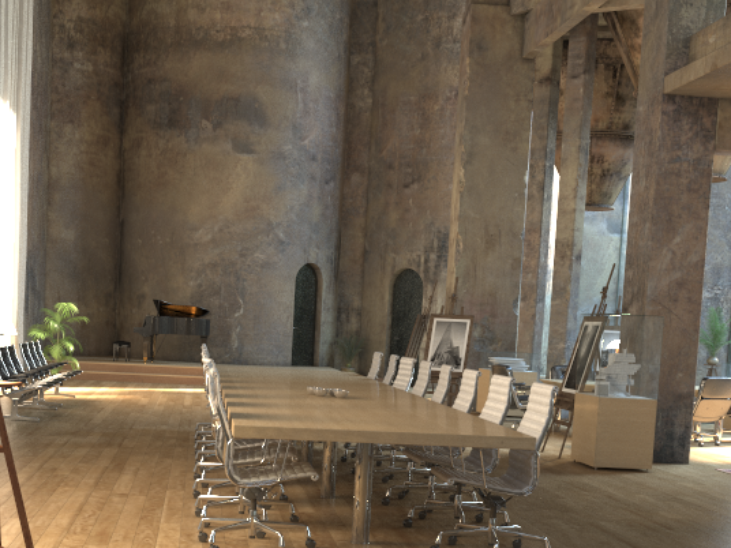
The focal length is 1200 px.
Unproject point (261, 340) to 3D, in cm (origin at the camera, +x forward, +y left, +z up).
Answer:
(2579, 225, -142)

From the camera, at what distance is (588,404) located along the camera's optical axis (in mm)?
12123

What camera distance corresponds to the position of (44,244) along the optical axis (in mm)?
25015

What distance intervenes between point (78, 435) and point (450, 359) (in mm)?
7022

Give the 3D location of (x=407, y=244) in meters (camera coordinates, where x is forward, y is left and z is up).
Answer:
(26.88, -0.91, 0.62)

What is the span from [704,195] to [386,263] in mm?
14561

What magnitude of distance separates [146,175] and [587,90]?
10.8 m

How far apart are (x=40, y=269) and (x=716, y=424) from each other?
47.0 feet

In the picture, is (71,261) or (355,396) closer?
(355,396)

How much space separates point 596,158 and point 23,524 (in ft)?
58.9

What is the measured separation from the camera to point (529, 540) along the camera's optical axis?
7523mm

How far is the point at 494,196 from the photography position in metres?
19.9

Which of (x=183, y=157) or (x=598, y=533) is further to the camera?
(x=183, y=157)

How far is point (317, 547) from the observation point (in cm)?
686

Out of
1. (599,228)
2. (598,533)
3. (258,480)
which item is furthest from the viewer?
(599,228)

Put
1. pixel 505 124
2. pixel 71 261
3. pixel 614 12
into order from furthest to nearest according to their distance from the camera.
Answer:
pixel 71 261 → pixel 505 124 → pixel 614 12

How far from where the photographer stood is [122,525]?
7.21 m

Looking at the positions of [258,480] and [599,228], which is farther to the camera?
[599,228]

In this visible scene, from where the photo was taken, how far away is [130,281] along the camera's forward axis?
87.0ft

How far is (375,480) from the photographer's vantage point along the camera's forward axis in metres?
10.1

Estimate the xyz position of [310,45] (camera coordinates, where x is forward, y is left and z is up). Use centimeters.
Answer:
(2652, 121, 483)

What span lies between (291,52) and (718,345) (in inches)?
447

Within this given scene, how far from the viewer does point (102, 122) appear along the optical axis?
26.5 metres
